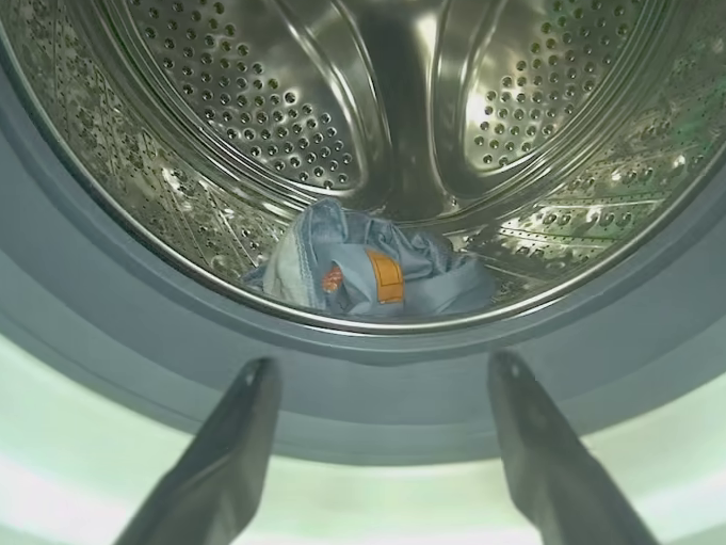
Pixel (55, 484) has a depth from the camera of 22 cm.
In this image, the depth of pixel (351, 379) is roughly 23 cm.
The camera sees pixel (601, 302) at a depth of 23 cm.
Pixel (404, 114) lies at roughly 44 cm from the camera.
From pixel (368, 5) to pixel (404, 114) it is 9 cm.
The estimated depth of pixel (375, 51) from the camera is 41 cm.
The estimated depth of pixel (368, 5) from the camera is 39 cm.
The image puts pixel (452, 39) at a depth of 40 cm.
